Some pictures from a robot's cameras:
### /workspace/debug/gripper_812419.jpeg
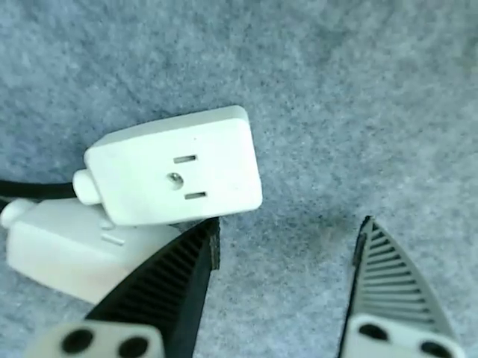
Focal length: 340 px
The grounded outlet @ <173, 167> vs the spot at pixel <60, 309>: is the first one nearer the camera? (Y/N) Y
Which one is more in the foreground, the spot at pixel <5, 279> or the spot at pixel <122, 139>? the spot at pixel <122, 139>
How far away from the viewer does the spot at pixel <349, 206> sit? 12.6 cm
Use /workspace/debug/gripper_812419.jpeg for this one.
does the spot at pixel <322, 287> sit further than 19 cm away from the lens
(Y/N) N
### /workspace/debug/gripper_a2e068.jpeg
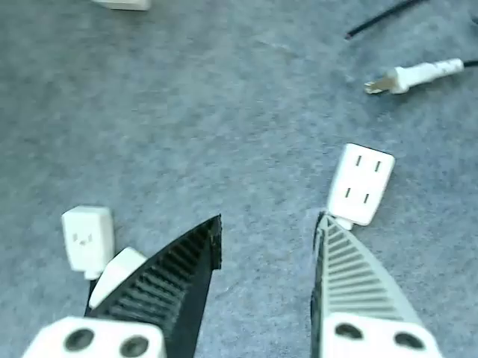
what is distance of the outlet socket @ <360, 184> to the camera 21.7 cm
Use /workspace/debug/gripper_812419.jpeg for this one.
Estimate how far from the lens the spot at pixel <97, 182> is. 10.2 cm
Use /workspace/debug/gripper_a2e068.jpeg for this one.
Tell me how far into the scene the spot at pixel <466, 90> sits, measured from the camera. 21.3 cm
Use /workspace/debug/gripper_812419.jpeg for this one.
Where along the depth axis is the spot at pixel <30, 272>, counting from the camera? 11.1 cm
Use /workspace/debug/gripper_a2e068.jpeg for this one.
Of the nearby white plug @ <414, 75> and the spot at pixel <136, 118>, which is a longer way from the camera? the spot at pixel <136, 118>
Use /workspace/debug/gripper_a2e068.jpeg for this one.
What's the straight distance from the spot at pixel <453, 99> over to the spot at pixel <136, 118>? 21.2 cm
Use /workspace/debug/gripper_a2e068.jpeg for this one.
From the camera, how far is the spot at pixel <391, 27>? 20.9 cm
